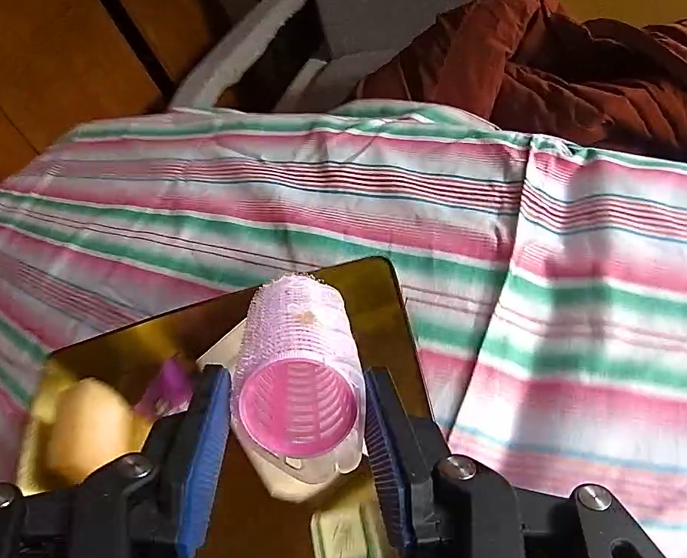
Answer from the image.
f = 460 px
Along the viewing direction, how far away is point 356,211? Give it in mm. approx. 358 mm
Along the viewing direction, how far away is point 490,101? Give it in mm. approx. 432 mm
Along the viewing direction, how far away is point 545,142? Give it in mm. approx. 344 mm
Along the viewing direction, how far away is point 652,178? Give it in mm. approx. 290 mm
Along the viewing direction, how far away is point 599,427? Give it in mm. approx. 216 mm
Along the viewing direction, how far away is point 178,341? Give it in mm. approx. 306 mm
